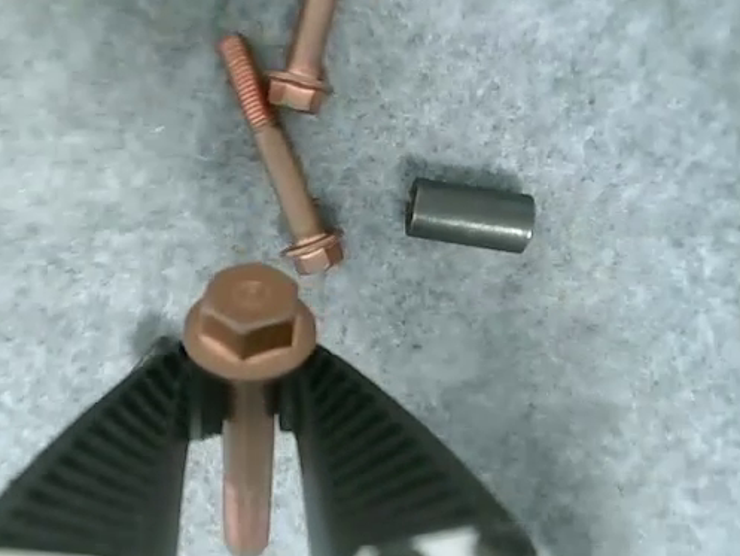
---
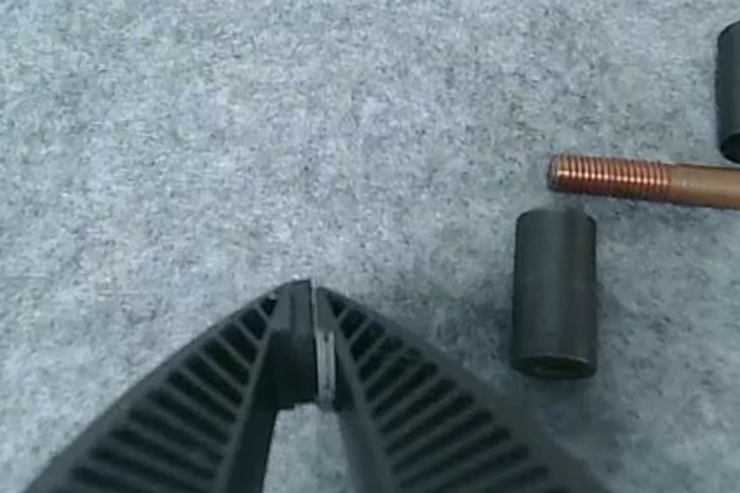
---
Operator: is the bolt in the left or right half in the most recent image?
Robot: Right.
